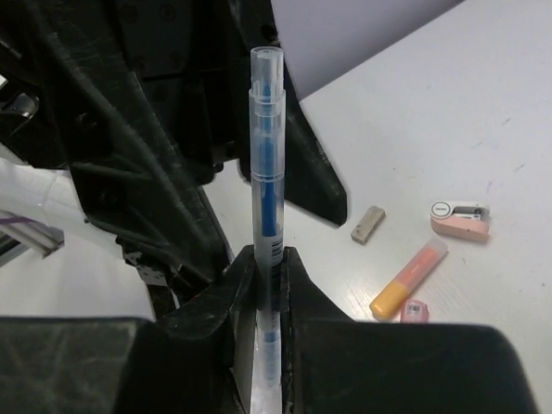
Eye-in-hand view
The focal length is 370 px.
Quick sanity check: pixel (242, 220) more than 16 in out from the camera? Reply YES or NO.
YES

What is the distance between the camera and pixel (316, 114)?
66.2 cm

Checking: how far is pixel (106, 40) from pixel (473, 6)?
80.2 cm

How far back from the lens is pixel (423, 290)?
40.7 cm

